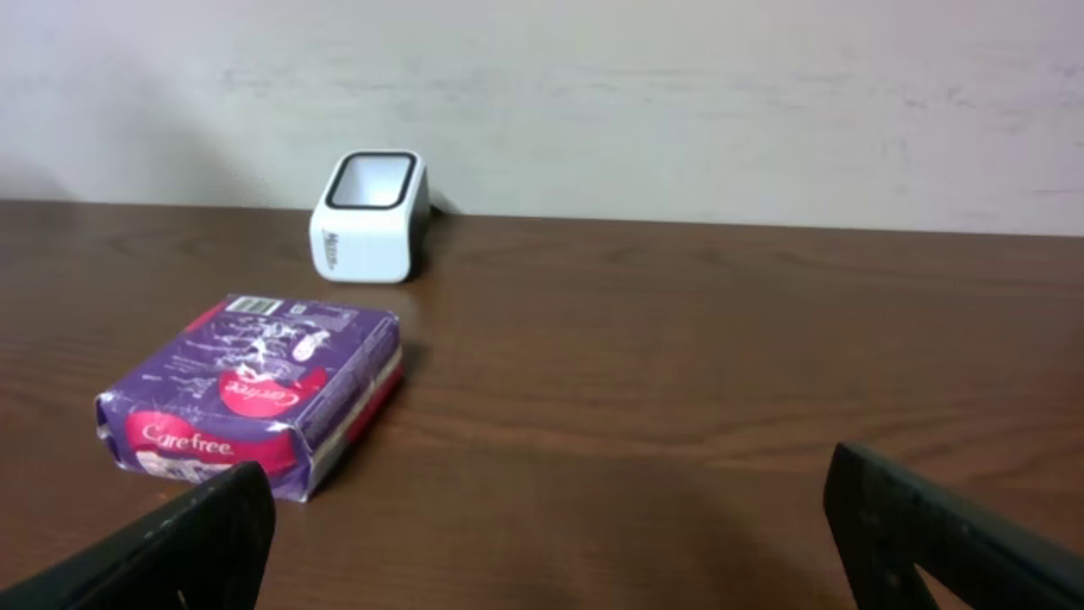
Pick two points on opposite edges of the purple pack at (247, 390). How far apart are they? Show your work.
True span ≈ 13.2 cm
Edges: (131, 371), (375, 411)
Apparent span = √((375 - 131)² + (411 - 371)²) = 247 px
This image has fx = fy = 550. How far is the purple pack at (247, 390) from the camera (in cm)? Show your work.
Distance from the camera = focal length × true span / apparent span = 550 × 13.2 / 247 = 29.4 cm
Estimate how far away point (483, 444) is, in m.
0.325
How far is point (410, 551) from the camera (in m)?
0.266
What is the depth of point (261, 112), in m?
0.587
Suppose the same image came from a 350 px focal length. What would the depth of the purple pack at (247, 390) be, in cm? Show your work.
Distance from the camera = focal length × true span / apparent span = 350 × 13.2 / 247 = 18.7 cm
